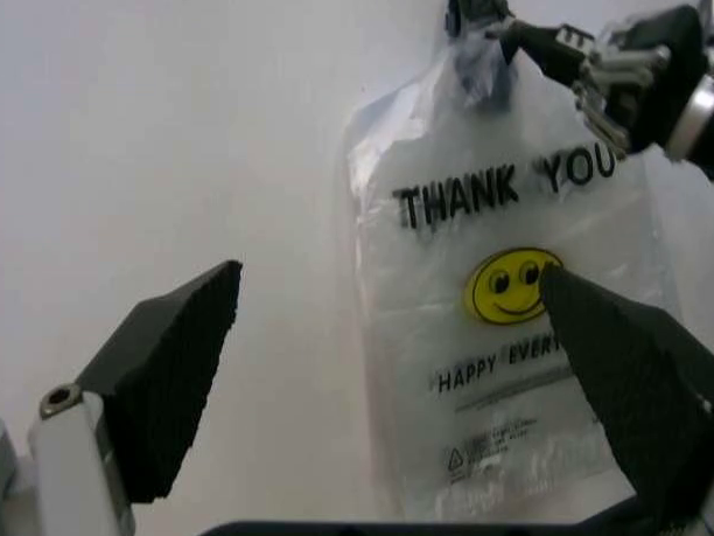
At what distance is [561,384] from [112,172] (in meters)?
0.486

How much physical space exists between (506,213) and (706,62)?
183 millimetres

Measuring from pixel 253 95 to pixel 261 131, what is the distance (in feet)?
0.087

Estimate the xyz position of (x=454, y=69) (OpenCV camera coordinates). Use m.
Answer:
(0.101, -0.153, 0.390)

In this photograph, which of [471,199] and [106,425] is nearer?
[106,425]

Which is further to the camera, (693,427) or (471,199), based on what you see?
(471,199)

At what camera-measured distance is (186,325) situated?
0.306 feet

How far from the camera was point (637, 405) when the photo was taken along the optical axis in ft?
0.291

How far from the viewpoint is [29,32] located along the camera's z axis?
321 millimetres

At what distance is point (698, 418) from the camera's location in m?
0.074

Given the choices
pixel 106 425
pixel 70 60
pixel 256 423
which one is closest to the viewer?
pixel 106 425

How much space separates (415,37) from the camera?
1.319 feet

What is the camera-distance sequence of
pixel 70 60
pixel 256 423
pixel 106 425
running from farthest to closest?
pixel 256 423, pixel 70 60, pixel 106 425

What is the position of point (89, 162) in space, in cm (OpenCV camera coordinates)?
(-24.6, -7.2, 34.5)

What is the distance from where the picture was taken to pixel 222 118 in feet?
1.206

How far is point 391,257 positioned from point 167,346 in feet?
1.019

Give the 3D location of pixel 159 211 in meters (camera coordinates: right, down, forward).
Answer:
(-0.192, -0.041, 0.365)

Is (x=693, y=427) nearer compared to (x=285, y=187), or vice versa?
(x=693, y=427)

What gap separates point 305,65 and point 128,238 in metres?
0.213

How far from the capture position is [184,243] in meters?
0.375

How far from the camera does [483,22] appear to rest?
38.6cm

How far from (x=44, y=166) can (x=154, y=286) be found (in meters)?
0.120

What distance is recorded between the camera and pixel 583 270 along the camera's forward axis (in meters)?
0.412
